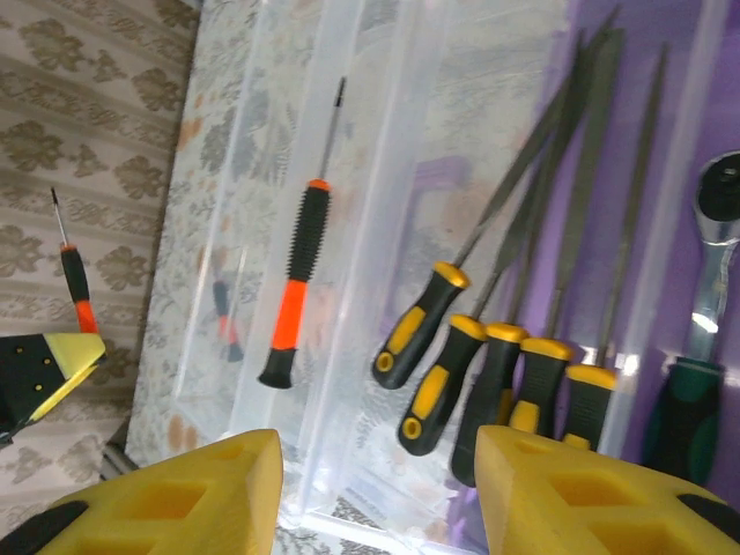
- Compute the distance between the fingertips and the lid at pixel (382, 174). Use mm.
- It's 100mm.
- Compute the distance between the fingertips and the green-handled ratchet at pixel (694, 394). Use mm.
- It's 154mm.
